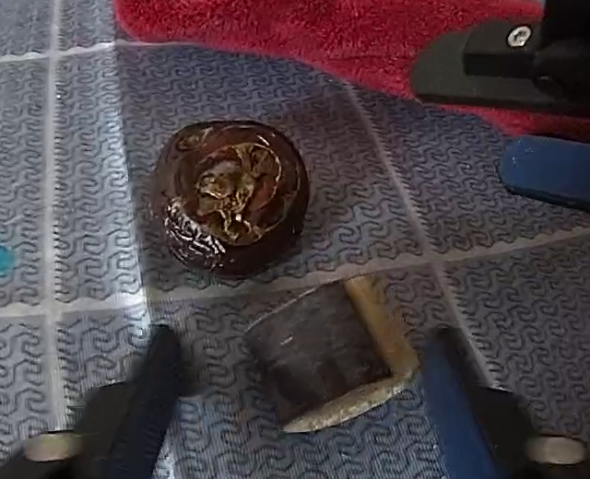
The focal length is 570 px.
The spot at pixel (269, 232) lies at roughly 0.13 m from the camera.
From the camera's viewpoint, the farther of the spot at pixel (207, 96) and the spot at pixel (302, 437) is the spot at pixel (207, 96).
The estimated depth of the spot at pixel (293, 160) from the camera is 0.14 m.
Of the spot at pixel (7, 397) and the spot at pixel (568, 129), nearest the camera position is the spot at pixel (7, 397).
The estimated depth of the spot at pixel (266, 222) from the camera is 0.13 m.
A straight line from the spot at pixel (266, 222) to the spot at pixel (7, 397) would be 0.07 m long.
